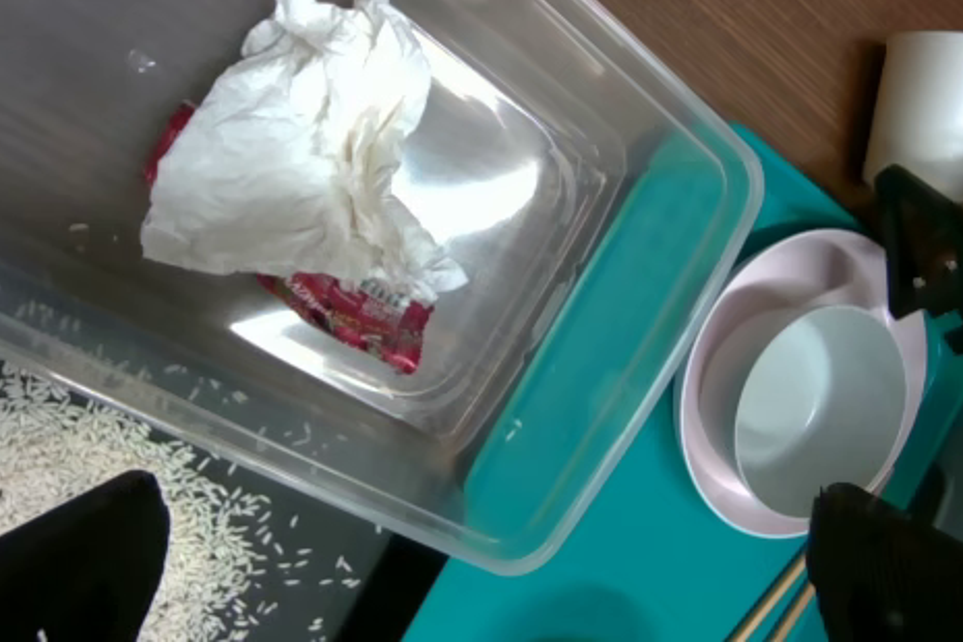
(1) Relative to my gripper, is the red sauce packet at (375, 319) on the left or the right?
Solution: Easy: left.
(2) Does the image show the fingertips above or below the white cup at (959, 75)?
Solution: In the image, the fingertips are below the white cup at (959, 75).
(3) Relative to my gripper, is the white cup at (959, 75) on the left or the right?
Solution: Easy: right.
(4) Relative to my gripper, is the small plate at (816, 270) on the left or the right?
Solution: Easy: right.
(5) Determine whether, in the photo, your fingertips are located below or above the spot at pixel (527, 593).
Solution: The fingertips appear above the spot at pixel (527, 593) in the photo.
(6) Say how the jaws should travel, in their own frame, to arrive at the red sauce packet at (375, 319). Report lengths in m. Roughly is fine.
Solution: It's 0.05 m to the left, 0.07 m down and 0.17 m forward.
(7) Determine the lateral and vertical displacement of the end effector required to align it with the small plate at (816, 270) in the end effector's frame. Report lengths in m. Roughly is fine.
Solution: Aligning the claw with the small plate at (816, 270) in the tool frame takes 0.19 m to the right and 0.10 m down.
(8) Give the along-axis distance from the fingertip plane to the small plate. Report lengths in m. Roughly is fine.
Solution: 0.29 m in the pointing direction.
